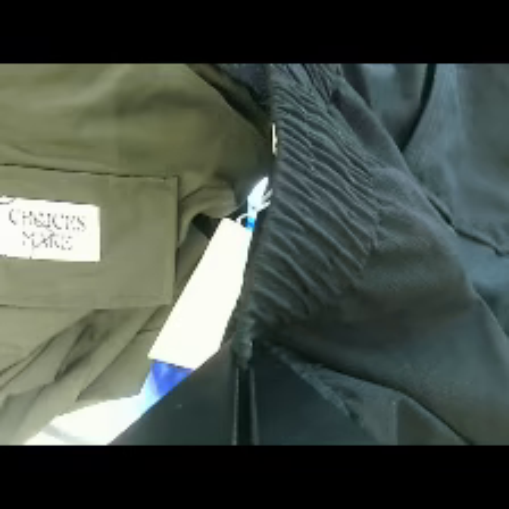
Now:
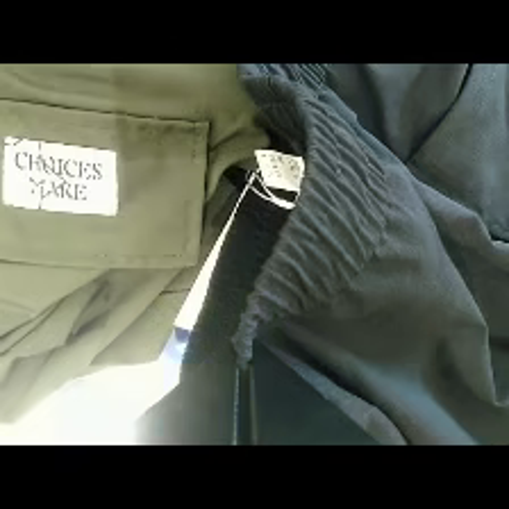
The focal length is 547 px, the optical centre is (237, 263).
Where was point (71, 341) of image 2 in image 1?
[59, 379]
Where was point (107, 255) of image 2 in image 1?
[91, 297]
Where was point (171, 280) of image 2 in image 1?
[149, 318]
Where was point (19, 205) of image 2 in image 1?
[12, 255]
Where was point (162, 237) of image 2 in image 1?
[140, 279]
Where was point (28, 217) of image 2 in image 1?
[20, 265]
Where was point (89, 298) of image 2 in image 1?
[76, 338]
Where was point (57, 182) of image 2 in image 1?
[46, 234]
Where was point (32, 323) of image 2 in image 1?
[24, 362]
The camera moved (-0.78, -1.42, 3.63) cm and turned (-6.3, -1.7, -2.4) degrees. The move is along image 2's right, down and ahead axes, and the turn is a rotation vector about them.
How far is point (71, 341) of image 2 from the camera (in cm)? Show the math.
In image 1: (59, 379)
Lens distortion: small
Corrected for the turn = (59, 379) rotated by (6.3, 1.7, 2.4) degrees = (76, 310)
Disparity in y = 310 − 341 = -31 px
Pixels from centre = 310 − 263 = 47 px
Depth = (focal length × move down − pixels from centre × move ahead) / disparity = (547 × (-1.42) − 47 × 3.63) / (-31) = (-776.74 − 170.61) / (-31) = -947.35 / (-31) = 30.6 cm
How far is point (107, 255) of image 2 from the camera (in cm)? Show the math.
In image 1: (91, 297)
Lens distortion: small
Corrected for the turn = (91, 297) rotated by (6.3, 1.7, 2.4) degrees = (108, 231)
Disparity in y = 231 − 255 = -24 px
Pixels from centre = 231 − 263 = -32 px
Depth = (focal length × move down − pixels from centre × move ahead) / disparity = (547 × (-1.42) − (-32) × 3.63) / (-24) = (-776.74 − (-116.16)) / (-24) = -660.58 / (-24) = 27.5 cm
